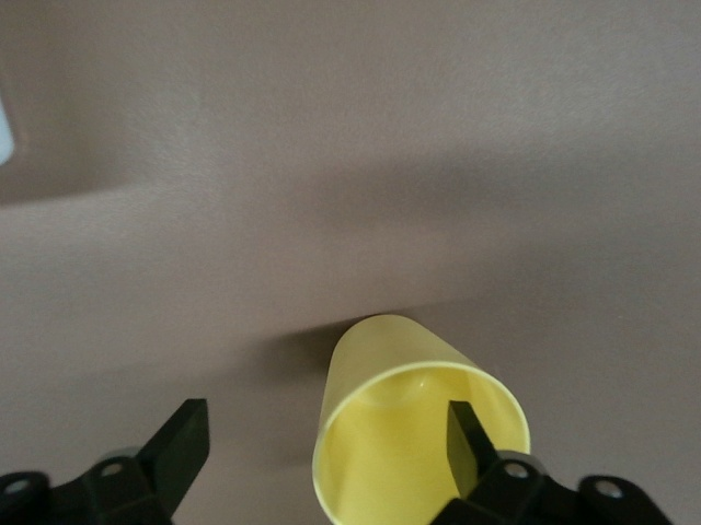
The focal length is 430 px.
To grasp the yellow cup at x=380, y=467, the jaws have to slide right.
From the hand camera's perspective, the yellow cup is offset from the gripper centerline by 2 cm down.
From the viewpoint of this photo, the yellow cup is 17 cm away.
